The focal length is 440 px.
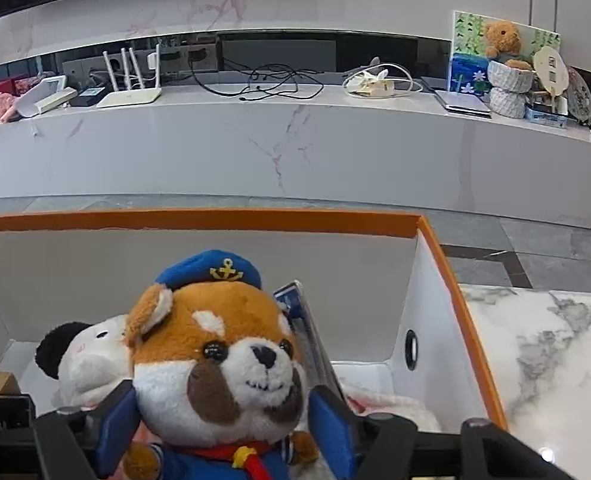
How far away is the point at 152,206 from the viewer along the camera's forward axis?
4.368ft

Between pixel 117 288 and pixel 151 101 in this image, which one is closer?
pixel 117 288

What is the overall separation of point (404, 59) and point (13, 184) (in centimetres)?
144.3

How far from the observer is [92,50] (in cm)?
137.5

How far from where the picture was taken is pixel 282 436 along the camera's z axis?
0.140 meters

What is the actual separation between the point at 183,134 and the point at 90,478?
4.270 ft

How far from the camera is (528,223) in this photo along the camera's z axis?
4.278ft

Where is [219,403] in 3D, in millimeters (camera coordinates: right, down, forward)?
(-22, 50, 129)

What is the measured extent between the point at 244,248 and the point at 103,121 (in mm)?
1221

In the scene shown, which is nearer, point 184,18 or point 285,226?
point 285,226

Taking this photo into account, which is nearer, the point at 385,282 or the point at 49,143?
the point at 385,282

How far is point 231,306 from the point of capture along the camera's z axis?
0.151m

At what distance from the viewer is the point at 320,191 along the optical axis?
4.421 ft

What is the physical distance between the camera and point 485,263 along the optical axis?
111.4cm

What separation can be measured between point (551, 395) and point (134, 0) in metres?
1.531

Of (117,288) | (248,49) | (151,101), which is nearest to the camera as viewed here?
(117,288)

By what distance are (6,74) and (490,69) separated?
1.748 meters

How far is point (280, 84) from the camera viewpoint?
4.498 ft

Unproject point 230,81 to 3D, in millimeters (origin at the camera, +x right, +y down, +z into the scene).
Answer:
(-197, -519, 1392)

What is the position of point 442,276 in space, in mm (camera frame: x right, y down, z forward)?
(68, 15, 199)

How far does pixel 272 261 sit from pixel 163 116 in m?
1.132

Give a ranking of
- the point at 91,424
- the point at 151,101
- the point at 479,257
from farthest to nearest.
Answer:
the point at 151,101 > the point at 479,257 > the point at 91,424

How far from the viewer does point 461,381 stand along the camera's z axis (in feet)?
0.544
